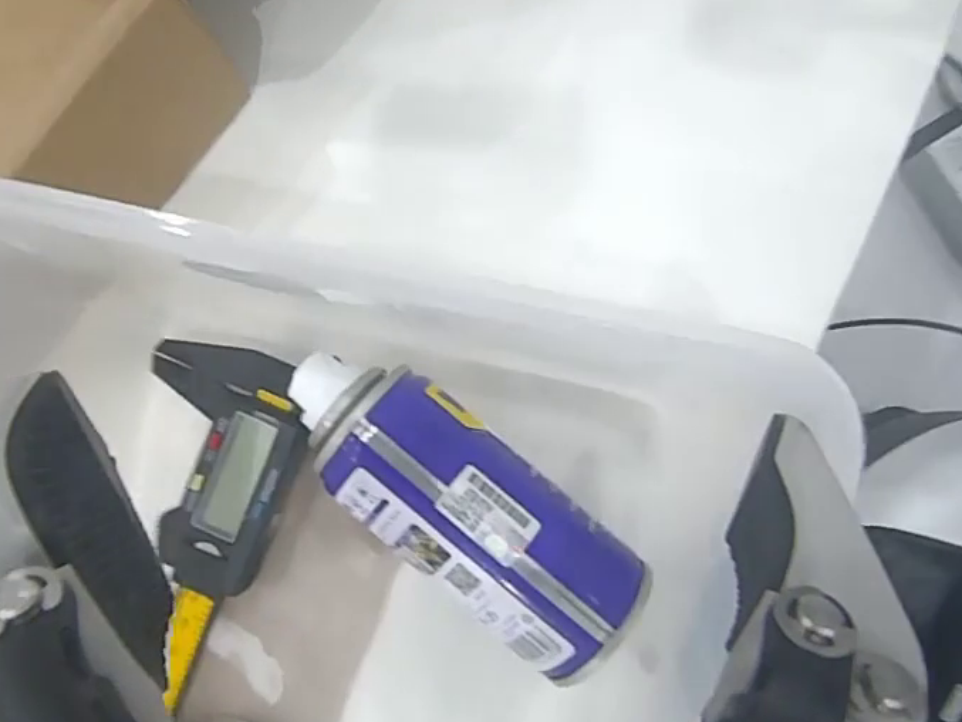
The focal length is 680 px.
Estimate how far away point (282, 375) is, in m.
0.218
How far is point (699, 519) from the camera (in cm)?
21.7
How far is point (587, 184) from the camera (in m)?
0.222
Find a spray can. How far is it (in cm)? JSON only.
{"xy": [434, 485], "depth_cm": 17.9}
